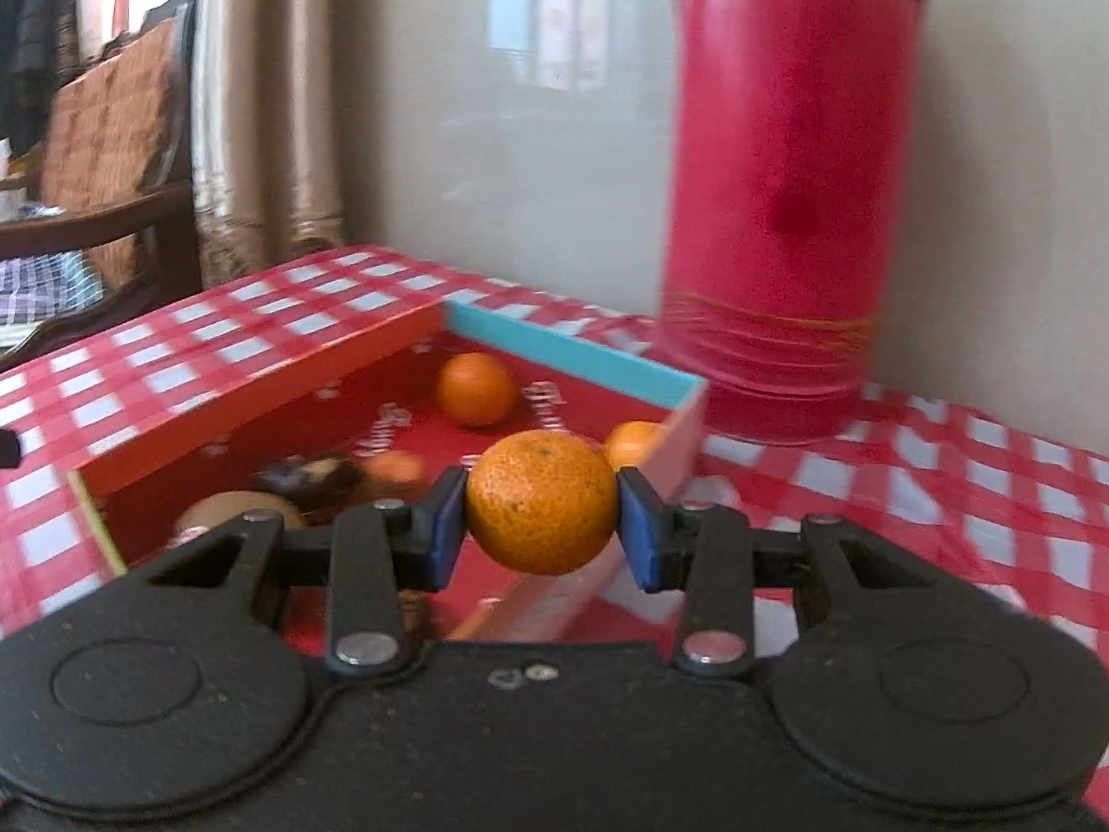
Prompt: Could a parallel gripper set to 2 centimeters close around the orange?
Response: no

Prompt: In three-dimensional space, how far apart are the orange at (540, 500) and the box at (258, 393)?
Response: 19.6 centimeters

